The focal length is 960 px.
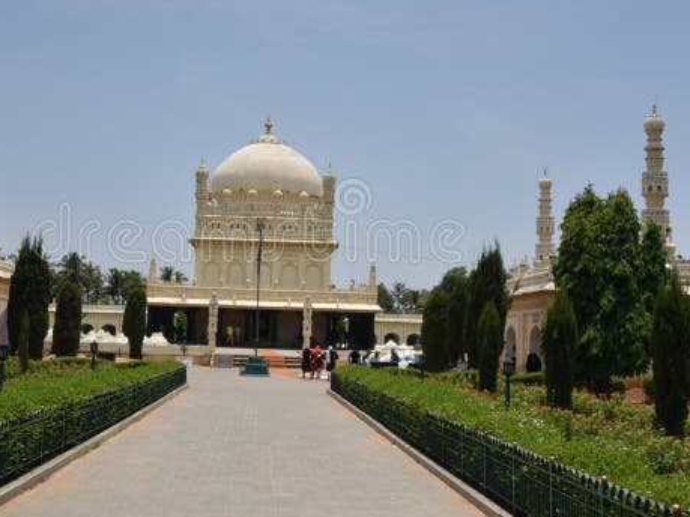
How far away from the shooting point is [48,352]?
46562mm

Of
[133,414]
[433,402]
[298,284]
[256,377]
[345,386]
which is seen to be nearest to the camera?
[433,402]

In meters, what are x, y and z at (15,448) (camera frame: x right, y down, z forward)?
(-4.12, 2.39, 11.77)

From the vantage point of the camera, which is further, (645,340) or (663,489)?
(645,340)

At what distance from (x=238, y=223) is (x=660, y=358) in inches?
2069

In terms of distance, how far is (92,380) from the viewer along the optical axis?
19.0 metres

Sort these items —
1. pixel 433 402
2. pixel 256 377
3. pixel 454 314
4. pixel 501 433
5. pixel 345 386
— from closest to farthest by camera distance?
1. pixel 501 433
2. pixel 433 402
3. pixel 345 386
4. pixel 454 314
5. pixel 256 377

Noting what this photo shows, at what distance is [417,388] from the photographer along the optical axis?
64.6 ft

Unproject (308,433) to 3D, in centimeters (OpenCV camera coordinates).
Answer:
(-74, 352, 1942)

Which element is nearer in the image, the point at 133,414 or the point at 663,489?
the point at 663,489

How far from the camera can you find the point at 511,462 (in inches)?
430

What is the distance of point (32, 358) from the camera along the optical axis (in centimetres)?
3337

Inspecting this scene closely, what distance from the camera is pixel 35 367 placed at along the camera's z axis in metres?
29.2

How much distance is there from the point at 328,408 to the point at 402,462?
11162 mm

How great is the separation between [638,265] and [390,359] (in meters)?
21.6

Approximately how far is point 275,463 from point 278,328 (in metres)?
49.8

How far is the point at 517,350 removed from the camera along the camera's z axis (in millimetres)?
41648

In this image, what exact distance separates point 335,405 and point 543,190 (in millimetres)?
31020

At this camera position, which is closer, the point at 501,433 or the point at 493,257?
the point at 501,433

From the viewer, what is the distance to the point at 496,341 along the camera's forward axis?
2552 centimetres

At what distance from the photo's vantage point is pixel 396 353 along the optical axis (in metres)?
52.1

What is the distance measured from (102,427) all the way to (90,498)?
646 centimetres

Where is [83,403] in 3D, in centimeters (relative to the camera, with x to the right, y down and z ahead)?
(-430, 239, 1553)
